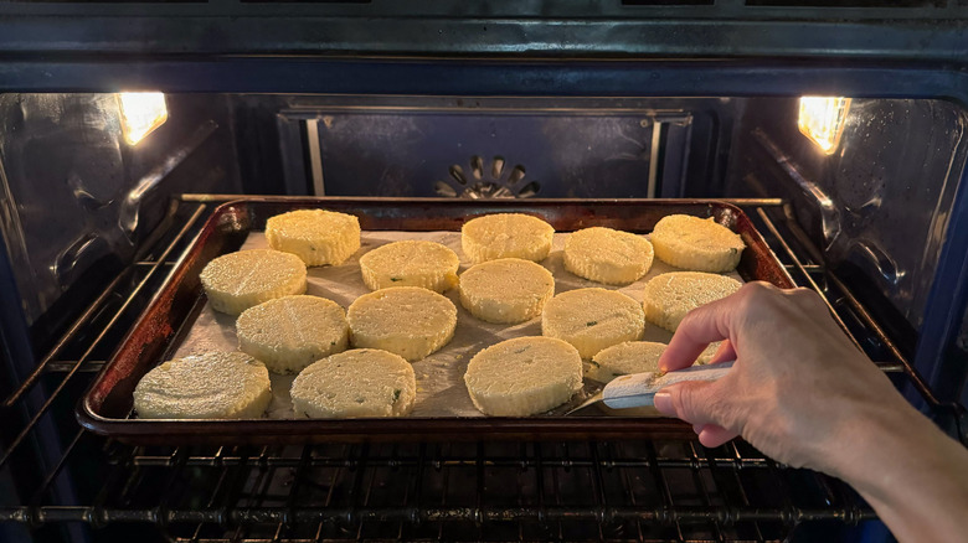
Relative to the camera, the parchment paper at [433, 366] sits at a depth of 73.8 cm.
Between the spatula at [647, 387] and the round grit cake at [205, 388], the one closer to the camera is the spatula.
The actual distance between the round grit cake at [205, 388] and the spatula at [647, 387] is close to 29.0 cm.
